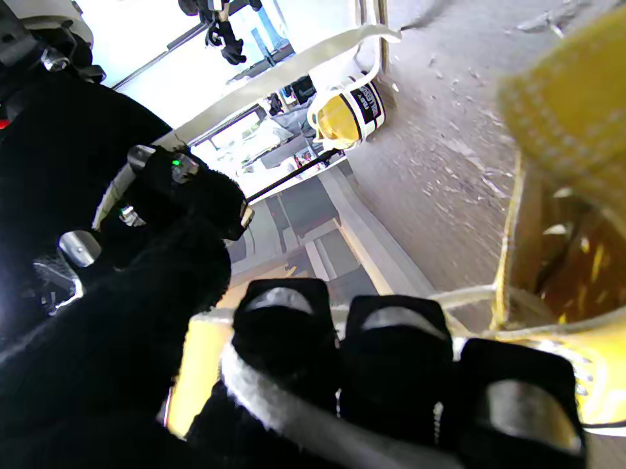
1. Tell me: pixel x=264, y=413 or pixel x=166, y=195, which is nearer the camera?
Pixel x=264, y=413
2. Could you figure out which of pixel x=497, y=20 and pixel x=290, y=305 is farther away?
Pixel x=497, y=20
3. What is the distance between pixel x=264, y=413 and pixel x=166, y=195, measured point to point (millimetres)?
106 mm
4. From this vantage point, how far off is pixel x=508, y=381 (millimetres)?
64 mm
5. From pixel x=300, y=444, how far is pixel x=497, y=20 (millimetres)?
201 mm
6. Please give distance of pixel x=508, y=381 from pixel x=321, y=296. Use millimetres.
39 mm
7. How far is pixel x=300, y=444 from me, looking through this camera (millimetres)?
63 mm
